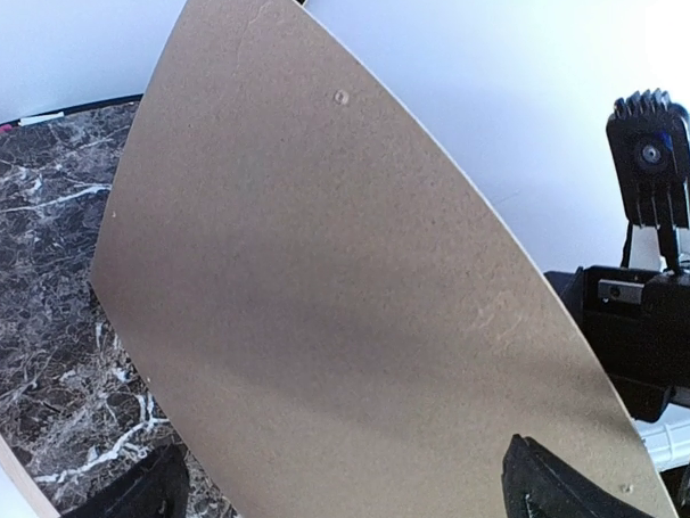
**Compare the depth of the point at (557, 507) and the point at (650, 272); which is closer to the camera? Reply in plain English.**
In this photo, of the point at (557, 507) and the point at (650, 272), the one closer to the camera is the point at (557, 507).

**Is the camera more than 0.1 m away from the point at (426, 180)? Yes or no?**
yes

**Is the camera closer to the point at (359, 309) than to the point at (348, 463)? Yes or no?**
yes

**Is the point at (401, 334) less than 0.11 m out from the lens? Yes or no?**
no

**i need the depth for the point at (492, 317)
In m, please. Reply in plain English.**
Relative to the camera, the point at (492, 317) sits at a depth of 0.129 m.

